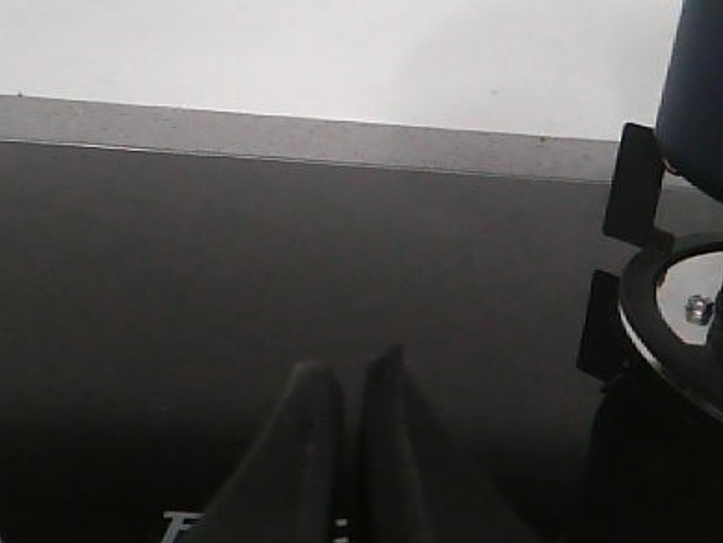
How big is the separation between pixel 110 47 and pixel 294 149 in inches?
5.31

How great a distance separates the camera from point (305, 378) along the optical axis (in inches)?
4.36

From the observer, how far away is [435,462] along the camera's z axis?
3.63 inches

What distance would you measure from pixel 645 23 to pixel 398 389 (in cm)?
48.7

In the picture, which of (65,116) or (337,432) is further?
(65,116)

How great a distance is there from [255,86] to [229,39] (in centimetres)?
3.2

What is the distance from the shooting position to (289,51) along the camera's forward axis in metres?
0.54

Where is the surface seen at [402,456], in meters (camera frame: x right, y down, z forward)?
(0.004, 0.018, 0.093)

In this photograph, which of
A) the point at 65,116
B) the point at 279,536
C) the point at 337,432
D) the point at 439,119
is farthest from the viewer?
the point at 439,119

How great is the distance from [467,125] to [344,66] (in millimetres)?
85

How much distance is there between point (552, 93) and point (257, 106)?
0.18 meters

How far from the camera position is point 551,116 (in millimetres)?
560

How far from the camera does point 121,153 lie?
1.526 ft

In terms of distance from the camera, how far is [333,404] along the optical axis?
104 mm

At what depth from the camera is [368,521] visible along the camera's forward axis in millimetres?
106

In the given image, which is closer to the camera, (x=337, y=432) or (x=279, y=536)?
(x=279, y=536)

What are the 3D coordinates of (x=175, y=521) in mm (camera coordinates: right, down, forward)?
(-47, 63, 243)

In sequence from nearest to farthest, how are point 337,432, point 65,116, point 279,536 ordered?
point 279,536
point 337,432
point 65,116

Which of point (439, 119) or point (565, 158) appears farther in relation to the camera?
point (439, 119)

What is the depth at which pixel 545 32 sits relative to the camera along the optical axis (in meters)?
0.54

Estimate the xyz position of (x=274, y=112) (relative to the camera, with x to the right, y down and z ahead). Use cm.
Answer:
(-5.4, -9.7, 55.4)

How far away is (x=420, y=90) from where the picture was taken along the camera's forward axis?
21.69 inches

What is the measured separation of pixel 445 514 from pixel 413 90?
19.12 inches
